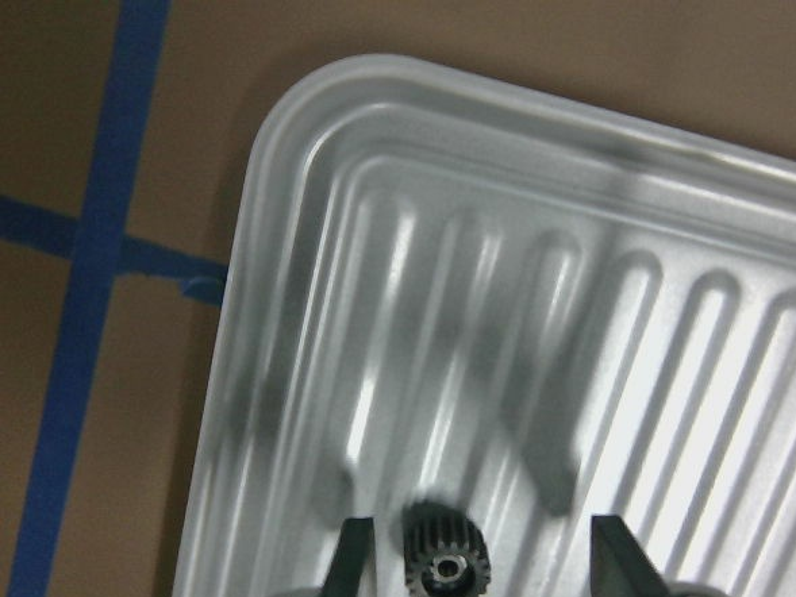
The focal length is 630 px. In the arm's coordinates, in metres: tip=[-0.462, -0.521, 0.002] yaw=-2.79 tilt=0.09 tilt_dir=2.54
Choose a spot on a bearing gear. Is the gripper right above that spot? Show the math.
Bearing gear: at (435, 569)
Where the gripper would land: (481, 550)
Error right in the picture ~ -0.012 m
Error up in the picture ~ -0.002 m
Picture right, in the arm's axes = (cos(yaw), sin(yaw)) = (cos(-2.79), sin(-2.79)) = (-0.939, -0.344)
Picture up, in the arm's axes = (-sin(yaw), cos(yaw)) = (0.344, -0.939)
Move = error right * picture right + error up * picture up = -0.012 * (-0.939, -0.344) + (-0.002) * (0.344, -0.939) = (0.011, 0.006) m
Goal = tip + move = (-0.462, -0.521) + (0.011, 0.006) = (-0.451, -0.515) m
Distance to move = sqrt(0.011**2 + 0.006**2) = 0.013 m
Lined up (within 0.02 m)? 0.013 < 0.02, so yes
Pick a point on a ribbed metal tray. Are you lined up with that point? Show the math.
Ribbed metal tray: at (677, 351)
Where the gripper would land: (481, 550)
Error right in the picture ~ 0.049 m
Error up in the picture ~ 0.050 m
Picture right, in the arm's axes = (cos(yaw), sin(yaw)) = (cos(-2.79), sin(-2.79)) = (-0.939, -0.344)
Picture up, in the arm's axes = (-sin(yaw), cos(yaw)) = (0.344, -0.939)
Move = error right * picture right + error up * picture up = 0.049 * (-0.939, -0.344) + 0.050 * (0.344, -0.939) = (-0.029, -0.064) m
Goal = tip + move = (-0.462, -0.521) + (-0.029, -0.064) = (-0.491, -0.585) m
Distance to move = sqrt((-0.029)**2 + (-0.064)**2) = 0.070 m
Lined up (within 0.02 m)? 0.070 >= 0.02, so no
